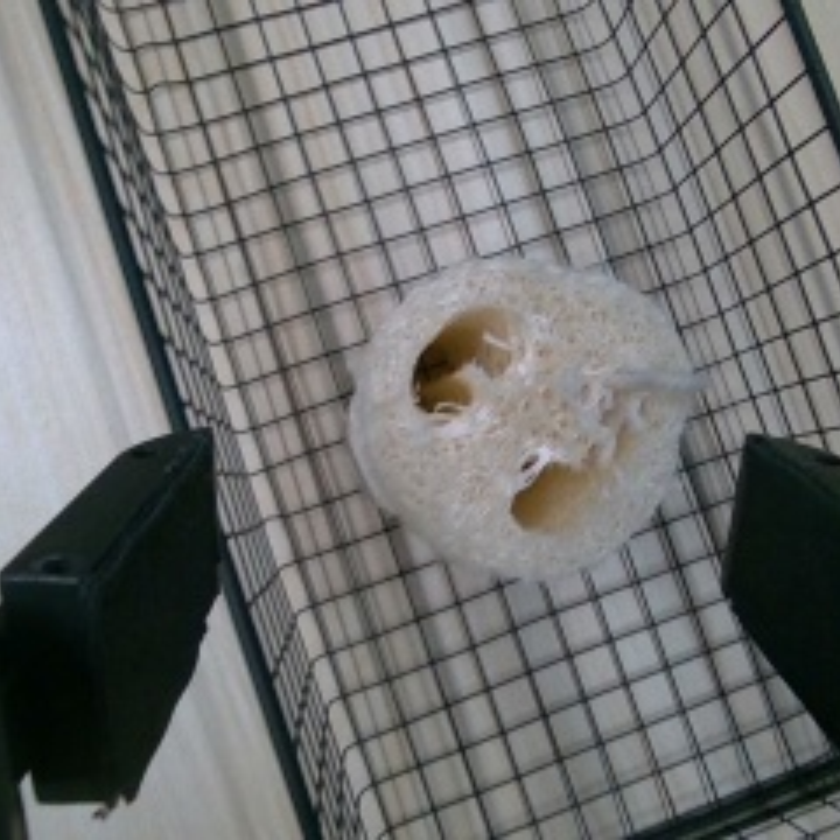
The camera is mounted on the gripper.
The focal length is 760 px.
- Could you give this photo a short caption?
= A pale, holey round object rests between two dark gripper jaws.
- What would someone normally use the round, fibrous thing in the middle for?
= It looks like a loofah, which is normally used for scrubbing skin or dishes.
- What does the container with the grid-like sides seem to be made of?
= It seems to be made of dark metal wire mesh.
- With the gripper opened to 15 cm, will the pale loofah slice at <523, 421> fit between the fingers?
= Yes.
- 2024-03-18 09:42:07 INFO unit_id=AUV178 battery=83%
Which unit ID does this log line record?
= AUV178
